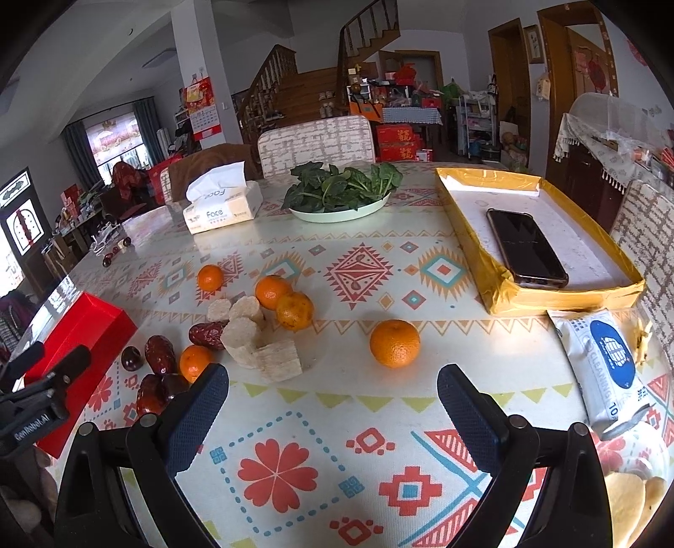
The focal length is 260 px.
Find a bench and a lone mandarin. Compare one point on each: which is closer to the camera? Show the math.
Bench: at (316, 144), depth ≈ 79.9 cm
Lone mandarin: at (395, 344), depth ≈ 16.6 cm
Compare the depths: 16.6 < 79.9
Closer to the camera: lone mandarin
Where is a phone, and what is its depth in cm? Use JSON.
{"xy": [527, 249], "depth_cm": 23.6}
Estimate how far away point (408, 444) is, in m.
0.138
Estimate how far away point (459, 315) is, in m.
0.207
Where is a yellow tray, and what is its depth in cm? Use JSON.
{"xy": [497, 291], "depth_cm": 17.9}
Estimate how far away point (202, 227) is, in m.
0.436
